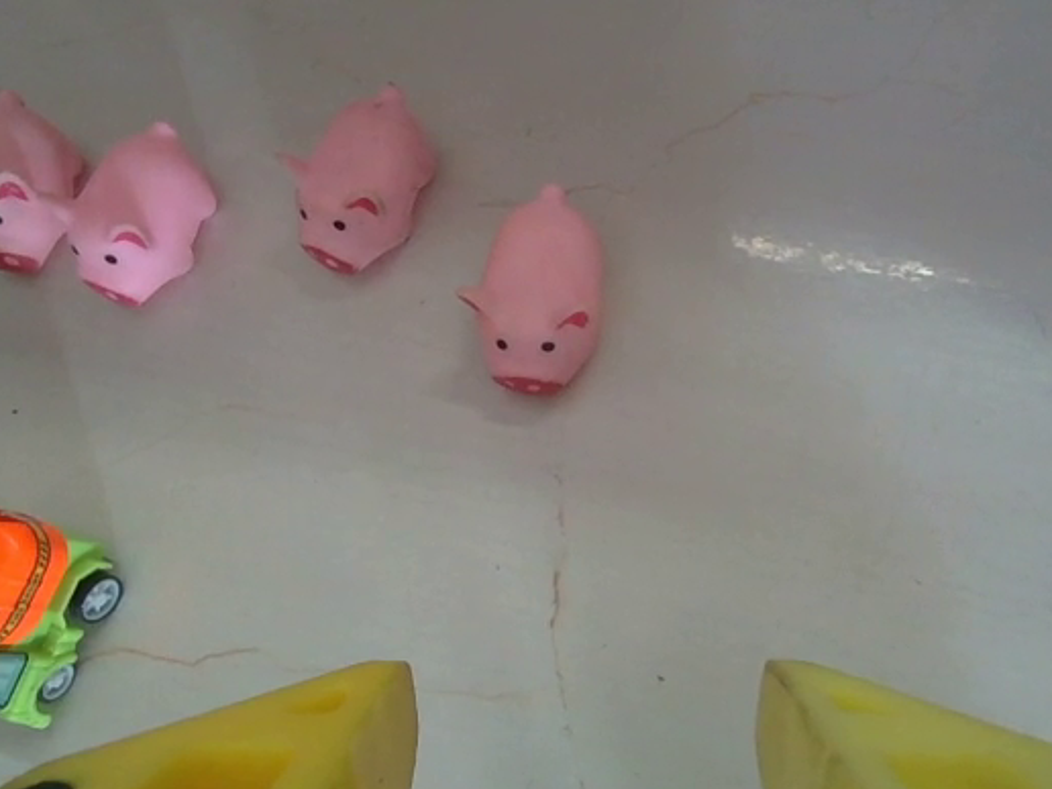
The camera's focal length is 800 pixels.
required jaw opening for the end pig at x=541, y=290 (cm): 3.2
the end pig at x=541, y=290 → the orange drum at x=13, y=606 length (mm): 139
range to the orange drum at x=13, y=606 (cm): 17.9
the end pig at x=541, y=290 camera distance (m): 0.188
